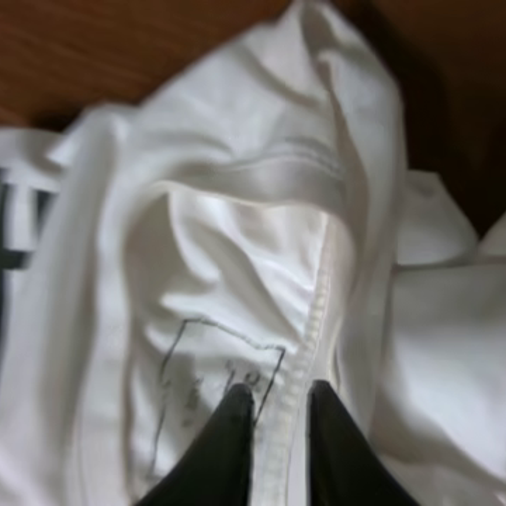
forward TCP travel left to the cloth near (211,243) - 84 mm
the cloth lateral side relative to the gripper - left
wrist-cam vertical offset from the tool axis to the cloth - up 3 mm
